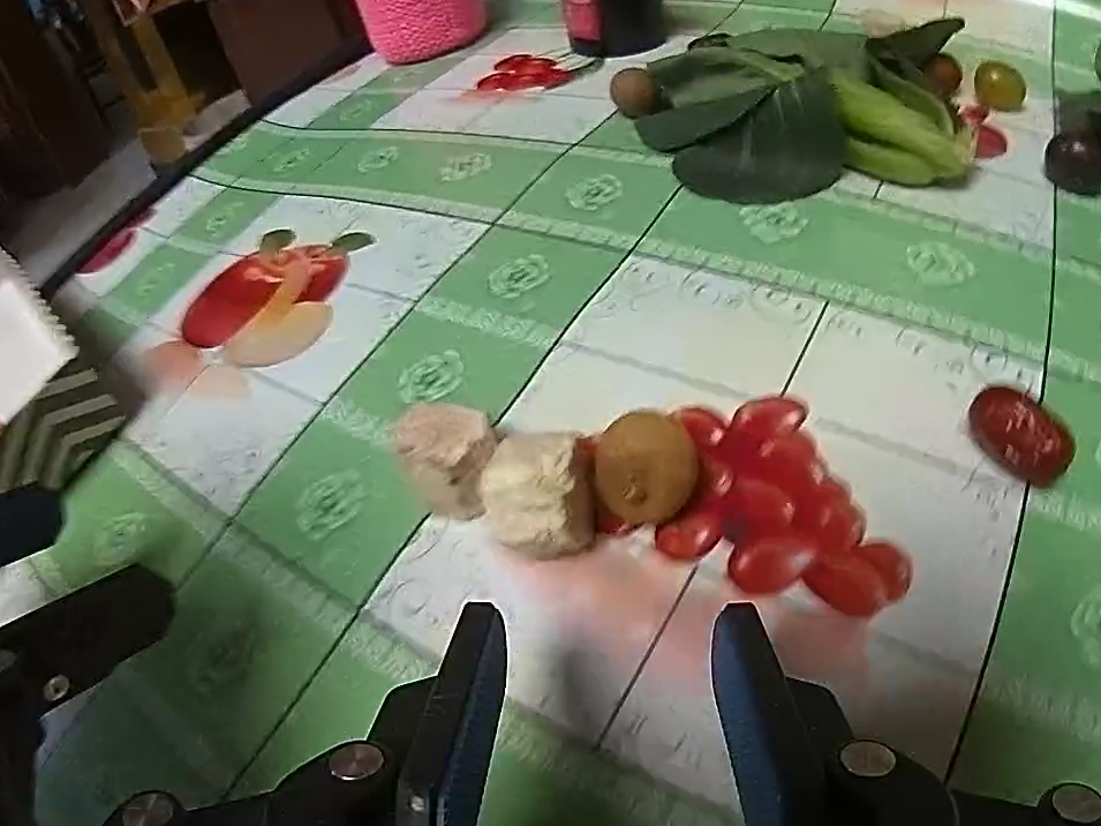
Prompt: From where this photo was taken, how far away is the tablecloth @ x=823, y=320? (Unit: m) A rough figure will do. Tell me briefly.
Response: The distance from the camera to the tablecloth @ x=823, y=320 is 0.20 m.

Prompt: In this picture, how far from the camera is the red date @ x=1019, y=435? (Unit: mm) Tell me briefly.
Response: The red date @ x=1019, y=435 is at a depth of 147 mm.

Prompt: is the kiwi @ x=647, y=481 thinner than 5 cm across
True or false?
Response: true

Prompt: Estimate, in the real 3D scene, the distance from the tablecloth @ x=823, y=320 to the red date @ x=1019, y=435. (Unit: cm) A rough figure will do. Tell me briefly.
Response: As the crow flies, the tablecloth @ x=823, y=320 to the red date @ x=1019, y=435 is 7 cm.

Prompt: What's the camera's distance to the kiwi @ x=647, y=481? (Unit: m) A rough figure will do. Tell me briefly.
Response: The camera is separated from the kiwi @ x=647, y=481 by 0.15 m.

